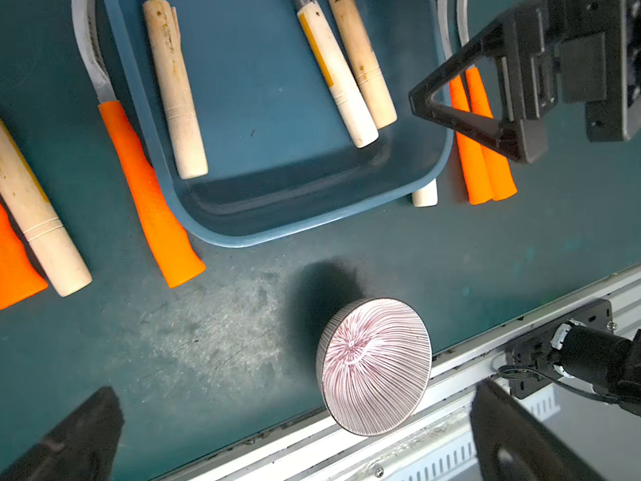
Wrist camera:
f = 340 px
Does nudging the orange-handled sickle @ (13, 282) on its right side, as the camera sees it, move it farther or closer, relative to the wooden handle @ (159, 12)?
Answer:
farther
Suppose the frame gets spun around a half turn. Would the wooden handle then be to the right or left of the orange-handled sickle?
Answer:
left
